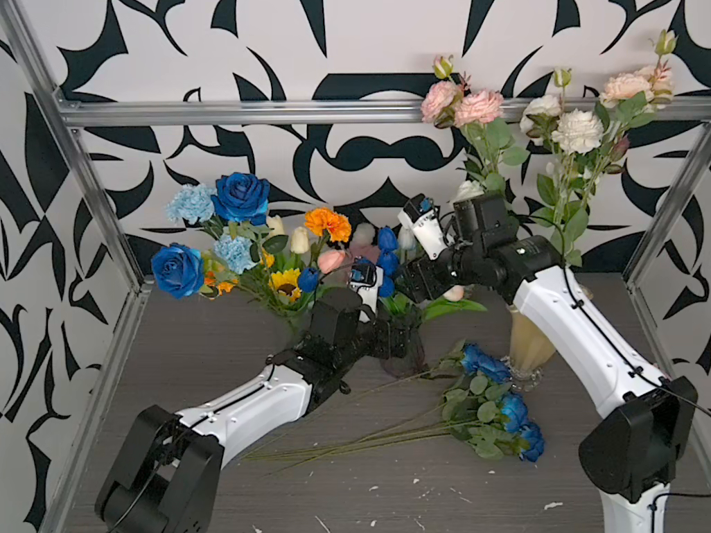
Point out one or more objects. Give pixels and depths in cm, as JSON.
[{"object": "blue rose low", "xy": [513, 441], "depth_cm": 93.2}, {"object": "blue rose", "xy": [474, 360], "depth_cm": 102.5}, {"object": "mixed sunflower bouquet", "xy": [225, 234], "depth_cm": 66.8}]
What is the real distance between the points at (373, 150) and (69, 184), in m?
0.59
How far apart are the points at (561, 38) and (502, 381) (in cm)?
59.5
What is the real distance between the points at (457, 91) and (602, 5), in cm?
27.0
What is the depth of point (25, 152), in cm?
87.4
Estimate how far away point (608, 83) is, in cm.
80.4
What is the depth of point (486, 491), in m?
0.92
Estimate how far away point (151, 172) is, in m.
1.06
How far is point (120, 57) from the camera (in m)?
0.89
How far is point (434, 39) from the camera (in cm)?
87.2
